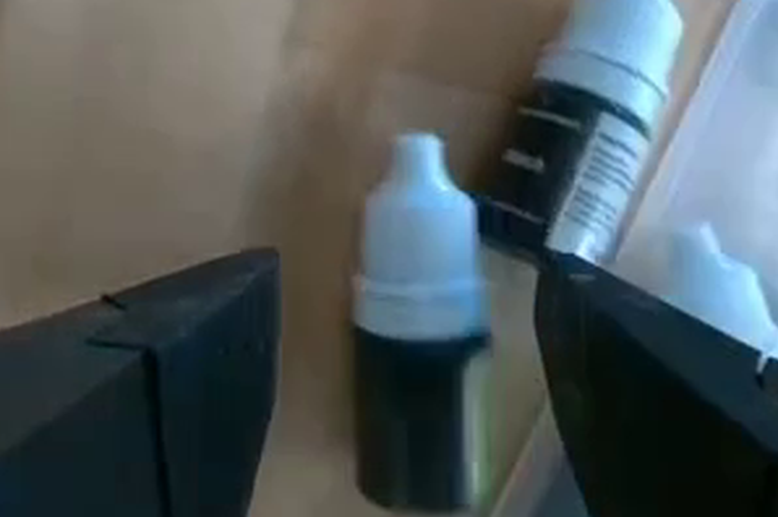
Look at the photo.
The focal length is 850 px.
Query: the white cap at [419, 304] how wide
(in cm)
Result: 1.4 centimeters
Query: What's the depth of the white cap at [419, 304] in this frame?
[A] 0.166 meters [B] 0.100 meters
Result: B
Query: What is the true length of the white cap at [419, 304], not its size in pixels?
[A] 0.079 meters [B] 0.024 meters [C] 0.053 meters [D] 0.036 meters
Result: B
